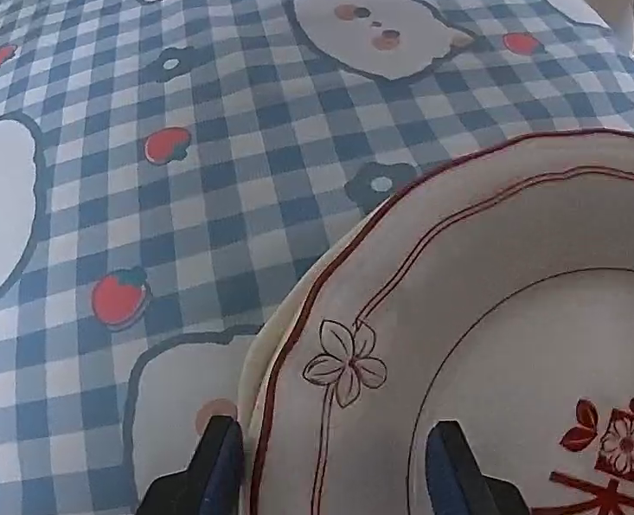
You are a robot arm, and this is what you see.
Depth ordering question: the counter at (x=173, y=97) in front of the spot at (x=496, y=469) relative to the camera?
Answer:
No.
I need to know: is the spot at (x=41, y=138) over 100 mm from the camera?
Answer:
Yes.
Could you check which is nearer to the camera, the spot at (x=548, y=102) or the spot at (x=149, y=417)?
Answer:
The spot at (x=149, y=417).
